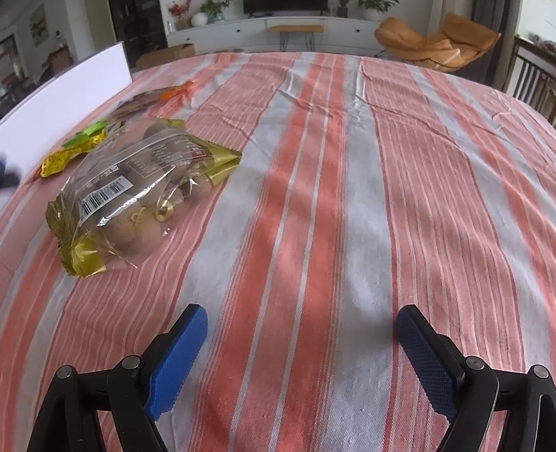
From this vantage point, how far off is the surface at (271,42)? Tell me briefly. From where the picture was taken, the surface at (271,42) is about 220.9 centimetres away.
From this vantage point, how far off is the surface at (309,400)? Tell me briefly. From where the picture was taken, the surface at (309,400) is about 9.3 centimetres away.
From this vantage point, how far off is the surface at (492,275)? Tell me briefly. From where the picture was taken, the surface at (492,275) is about 11.8 centimetres away.
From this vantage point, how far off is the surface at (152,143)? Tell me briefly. From where the picture was taken, the surface at (152,143) is about 14.3 centimetres away.
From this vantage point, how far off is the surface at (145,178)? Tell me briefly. From where the picture was taken, the surface at (145,178) is about 12.9 centimetres away.
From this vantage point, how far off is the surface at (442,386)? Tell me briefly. From where the picture was taken, the surface at (442,386) is about 5.9 centimetres away.
